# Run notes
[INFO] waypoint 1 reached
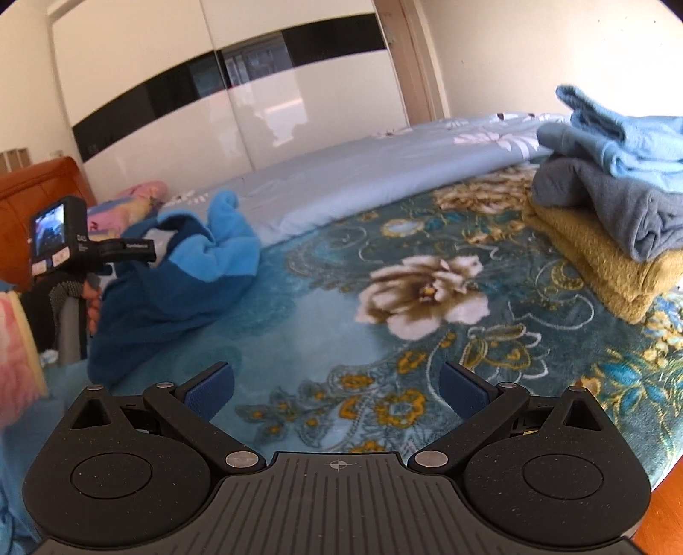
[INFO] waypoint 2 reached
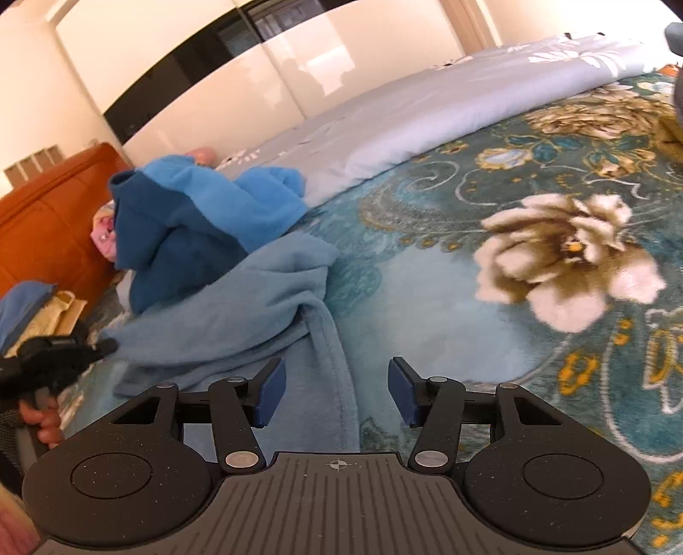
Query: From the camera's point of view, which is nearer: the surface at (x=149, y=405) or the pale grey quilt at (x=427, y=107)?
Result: Between the surface at (x=149, y=405) and the pale grey quilt at (x=427, y=107), the one more in the foreground is the surface at (x=149, y=405).
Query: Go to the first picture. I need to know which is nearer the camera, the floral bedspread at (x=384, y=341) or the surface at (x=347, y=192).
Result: Comparing the floral bedspread at (x=384, y=341) with the surface at (x=347, y=192), the nearer to the camera is the floral bedspread at (x=384, y=341).
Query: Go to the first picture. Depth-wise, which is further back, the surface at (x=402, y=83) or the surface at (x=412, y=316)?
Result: Of the surface at (x=402, y=83) and the surface at (x=412, y=316), the one farther from the camera is the surface at (x=402, y=83).
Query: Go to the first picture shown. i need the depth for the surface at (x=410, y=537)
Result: The surface at (x=410, y=537) lies at roughly 3.7 centimetres from the camera.
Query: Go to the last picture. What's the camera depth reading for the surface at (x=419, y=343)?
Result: As far as I can tell, the surface at (x=419, y=343) is 20.2 centimetres from the camera.
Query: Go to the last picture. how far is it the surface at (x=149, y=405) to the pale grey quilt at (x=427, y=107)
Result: From the surface at (x=149, y=405) to the pale grey quilt at (x=427, y=107) it is 58.2 centimetres.
